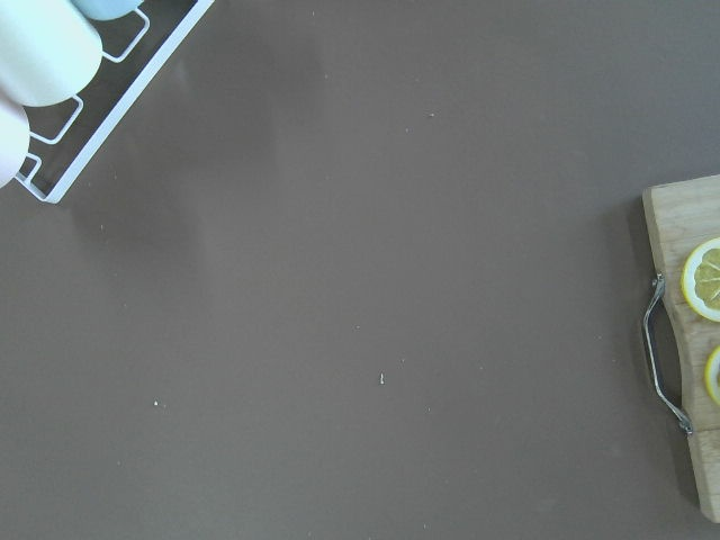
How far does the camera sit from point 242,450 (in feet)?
1.365

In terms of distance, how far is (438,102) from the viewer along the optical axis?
406 millimetres

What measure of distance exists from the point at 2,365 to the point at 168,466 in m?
0.169

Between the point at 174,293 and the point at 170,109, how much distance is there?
152 mm

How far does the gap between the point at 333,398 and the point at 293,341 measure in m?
0.055

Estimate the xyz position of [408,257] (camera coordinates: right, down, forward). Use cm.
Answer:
(3.7, -1.2, 40.5)

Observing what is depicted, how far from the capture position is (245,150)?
1.390 ft

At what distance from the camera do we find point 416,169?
1.334 ft

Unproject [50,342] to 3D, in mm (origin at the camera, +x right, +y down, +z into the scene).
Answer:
(-261, 58, 439)

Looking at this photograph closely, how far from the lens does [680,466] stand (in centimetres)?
37.7

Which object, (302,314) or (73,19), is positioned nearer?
(73,19)

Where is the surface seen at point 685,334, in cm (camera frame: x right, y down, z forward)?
(22.6, 4.3, 36.3)

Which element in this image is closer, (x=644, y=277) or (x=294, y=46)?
(x=644, y=277)

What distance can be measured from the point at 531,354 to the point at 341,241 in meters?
0.168

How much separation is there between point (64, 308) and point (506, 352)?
14.25 inches

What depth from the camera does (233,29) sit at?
428 mm

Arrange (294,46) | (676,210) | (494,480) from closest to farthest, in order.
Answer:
(676,210) < (494,480) < (294,46)

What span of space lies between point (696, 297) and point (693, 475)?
13.1cm

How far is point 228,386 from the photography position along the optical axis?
1.374ft

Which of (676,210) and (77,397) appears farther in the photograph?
(77,397)

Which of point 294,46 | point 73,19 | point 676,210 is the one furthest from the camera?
point 294,46

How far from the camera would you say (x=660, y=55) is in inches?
15.26

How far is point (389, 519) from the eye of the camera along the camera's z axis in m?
0.401
